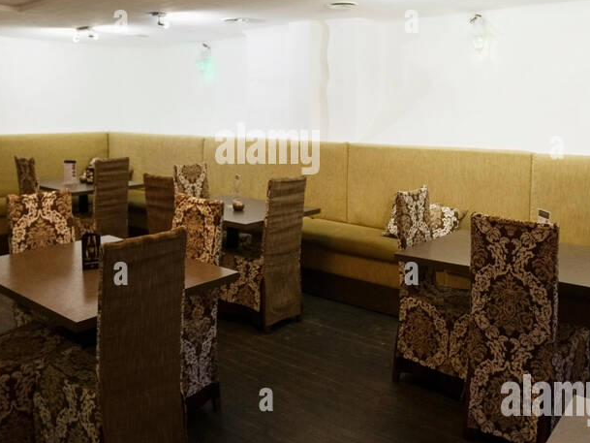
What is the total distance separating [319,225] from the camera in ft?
17.5

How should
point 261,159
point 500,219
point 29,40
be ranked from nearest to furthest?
1. point 500,219
2. point 261,159
3. point 29,40

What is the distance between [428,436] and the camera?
2992mm

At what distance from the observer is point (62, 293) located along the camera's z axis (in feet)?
8.18

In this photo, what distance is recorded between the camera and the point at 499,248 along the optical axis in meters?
2.72

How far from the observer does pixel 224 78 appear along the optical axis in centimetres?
751

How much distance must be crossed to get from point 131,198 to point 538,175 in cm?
457

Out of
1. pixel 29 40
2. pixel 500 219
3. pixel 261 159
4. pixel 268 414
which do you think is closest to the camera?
pixel 500 219

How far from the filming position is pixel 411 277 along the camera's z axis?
3.49m

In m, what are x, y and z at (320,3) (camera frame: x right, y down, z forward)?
(0.21, -1.90, 5.03)

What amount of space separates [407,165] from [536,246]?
8.66ft

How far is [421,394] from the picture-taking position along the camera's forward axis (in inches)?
135

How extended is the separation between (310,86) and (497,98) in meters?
2.01

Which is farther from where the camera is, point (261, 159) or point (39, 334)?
point (261, 159)

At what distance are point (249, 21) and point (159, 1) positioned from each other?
56.4 inches

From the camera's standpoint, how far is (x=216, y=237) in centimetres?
329

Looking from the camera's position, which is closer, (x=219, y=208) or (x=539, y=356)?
(x=539, y=356)

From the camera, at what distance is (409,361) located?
139 inches

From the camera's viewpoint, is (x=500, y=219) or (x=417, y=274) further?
(x=417, y=274)

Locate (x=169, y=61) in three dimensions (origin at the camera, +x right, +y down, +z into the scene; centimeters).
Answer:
(-176, -223, 801)

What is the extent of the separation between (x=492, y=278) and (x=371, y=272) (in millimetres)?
2004

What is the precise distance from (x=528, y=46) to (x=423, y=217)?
188 cm

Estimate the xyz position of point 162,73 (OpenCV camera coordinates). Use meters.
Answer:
(-1.88, -2.10, 8.11)
